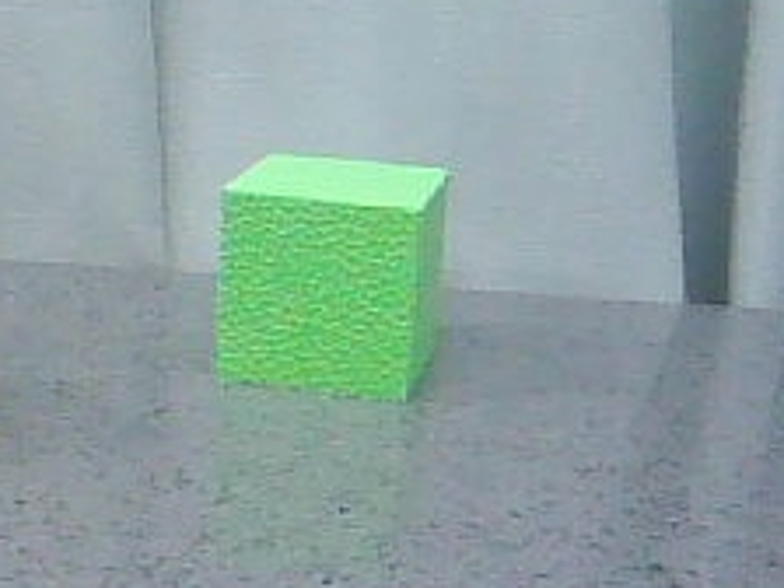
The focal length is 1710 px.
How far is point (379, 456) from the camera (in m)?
0.470
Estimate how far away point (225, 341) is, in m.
0.522
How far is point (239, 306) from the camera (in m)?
0.518
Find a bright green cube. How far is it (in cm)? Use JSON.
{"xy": [330, 281], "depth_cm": 50.8}
